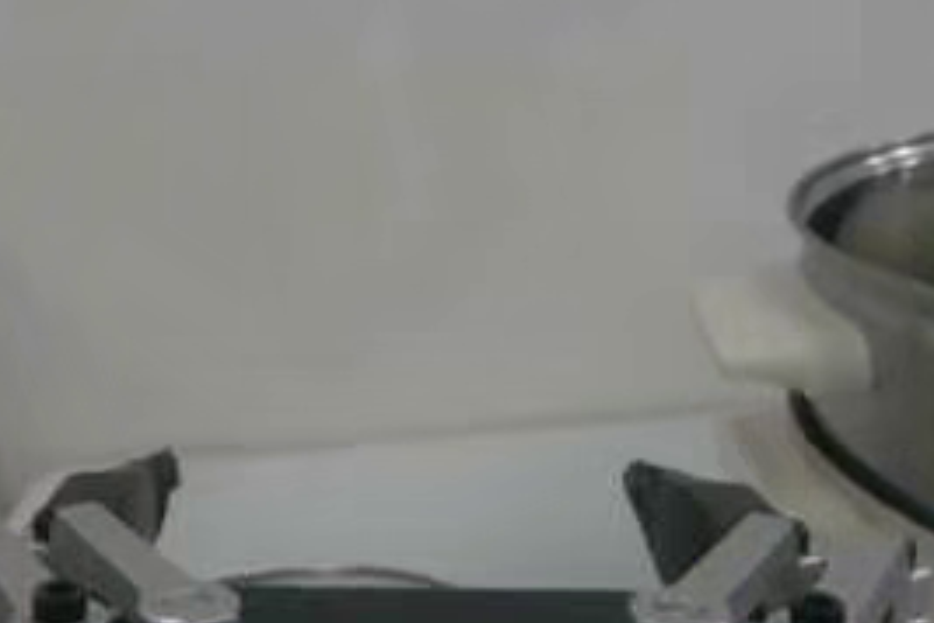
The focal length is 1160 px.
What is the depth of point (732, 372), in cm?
35.6
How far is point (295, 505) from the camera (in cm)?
69.2
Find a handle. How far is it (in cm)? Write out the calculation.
Pixel: (781, 337)
Endpoints: (714, 351), (847, 321)
Span in pixels = √((847 − 714)² + (351 − 321)²) = 136 px
Actual span ≈ 4.1 cm
Depth = focal length × actual span / span in pixels = 1160 × 4.1 / 136 = 35.0 cm
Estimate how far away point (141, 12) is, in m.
0.709
